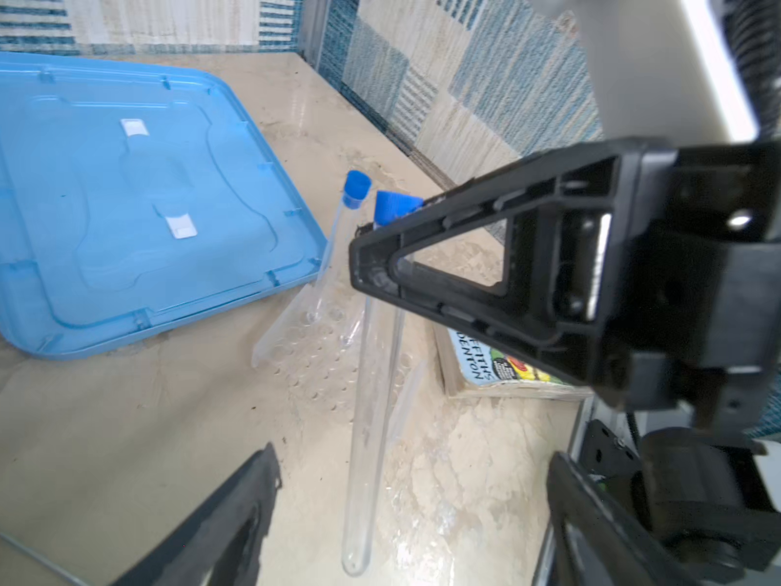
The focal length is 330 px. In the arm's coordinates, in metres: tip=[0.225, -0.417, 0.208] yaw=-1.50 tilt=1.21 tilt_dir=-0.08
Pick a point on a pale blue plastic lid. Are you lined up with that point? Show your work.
Pale blue plastic lid: pixel (139, 214)
Spot straight below the gripper: (301, 543)
Error right in the picture ≈ -0.198 m
Error up in the picture ≈ 0.224 m
Picture right, in the arm's axes = (cos(yaw), sin(yaw)) = (cos(-1.50), sin(-1.50)) = (0.071, -0.997)
Picture up, in the arm's axes = (-sin(yaw), cos(yaw)) = (0.997, 0.071)
Move = error right · picture right + error up · picture up = -0.198 · (0.071, -0.997) + 0.224 · (0.997, 0.071) = (0.209, 0.213) m
Goal = tip + move = (0.225, -0.417) + (0.209, 0.213) = (0.434, -0.204) m
Distance to move = √(0.209² + 0.213²) = 0.298 m
Lined up (within 0.02 m)? 0.298 ≥ 0.02, so no
